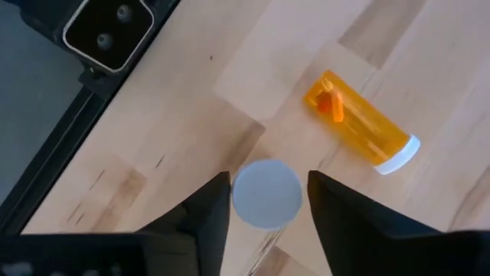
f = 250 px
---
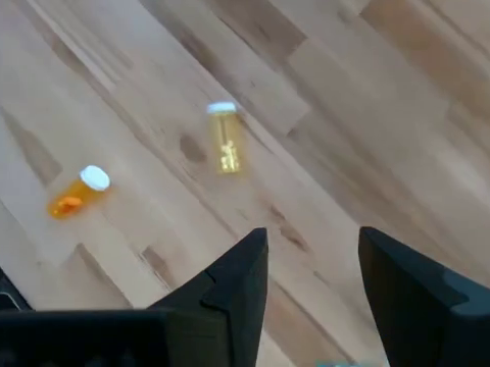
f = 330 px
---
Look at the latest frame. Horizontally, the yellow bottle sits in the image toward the left.
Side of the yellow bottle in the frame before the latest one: right.
